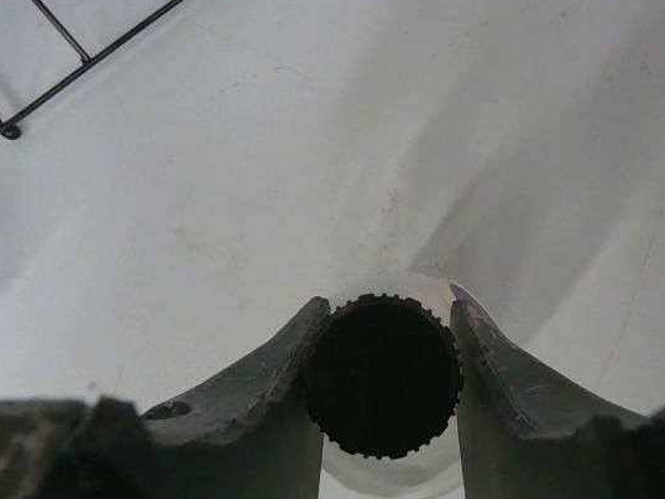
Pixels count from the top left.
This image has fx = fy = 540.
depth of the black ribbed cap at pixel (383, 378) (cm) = 10
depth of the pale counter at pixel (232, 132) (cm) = 40
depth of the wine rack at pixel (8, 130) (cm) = 43
